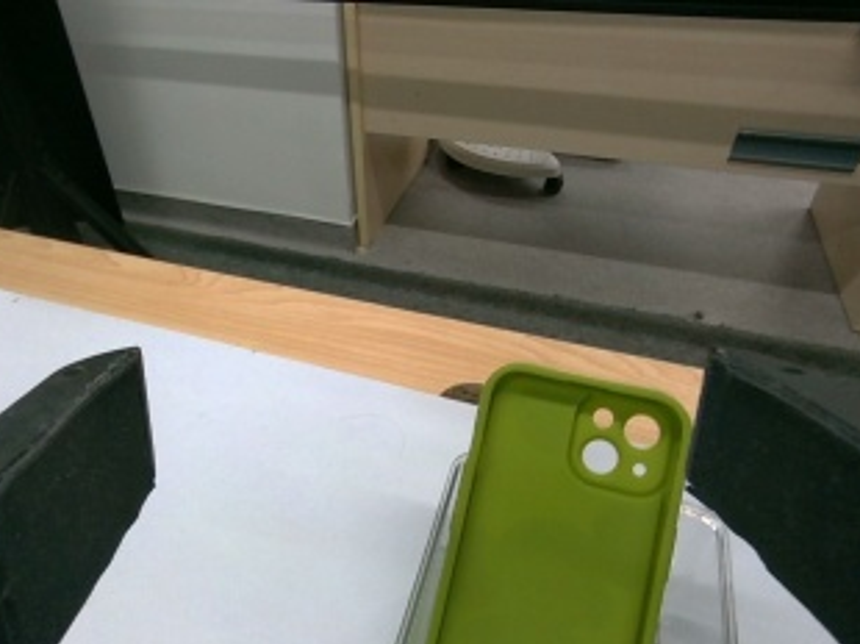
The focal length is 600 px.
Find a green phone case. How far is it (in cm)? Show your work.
Position in the image: (561, 523)
Edge pixels: (455, 509), (669, 553)
Size in the image = sqrt((669 - 455)^2 + (553 - 509)^2) = 218 px
Actual size ≈ 7.5 cm
Distance from the camera = focal length * actual size / size in the image = 600 * 7.5 / 218 = 20.6 cm
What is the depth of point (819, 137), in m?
1.102
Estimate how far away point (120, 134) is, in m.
1.673
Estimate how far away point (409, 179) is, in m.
1.881
